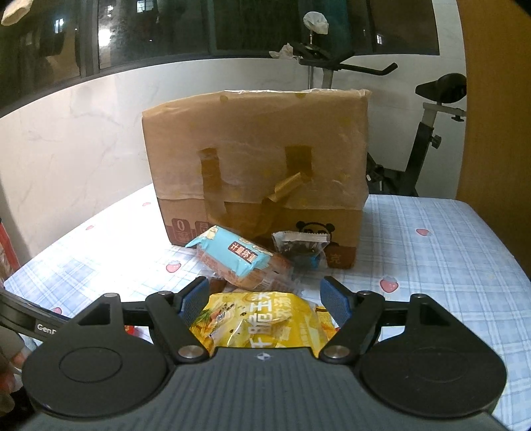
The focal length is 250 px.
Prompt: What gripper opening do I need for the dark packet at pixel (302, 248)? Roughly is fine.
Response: ~5 cm

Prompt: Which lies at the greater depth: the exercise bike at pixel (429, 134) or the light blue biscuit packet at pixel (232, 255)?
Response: the exercise bike

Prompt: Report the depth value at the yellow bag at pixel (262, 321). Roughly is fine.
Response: ~16 cm

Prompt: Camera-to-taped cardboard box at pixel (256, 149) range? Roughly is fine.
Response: ~27 cm

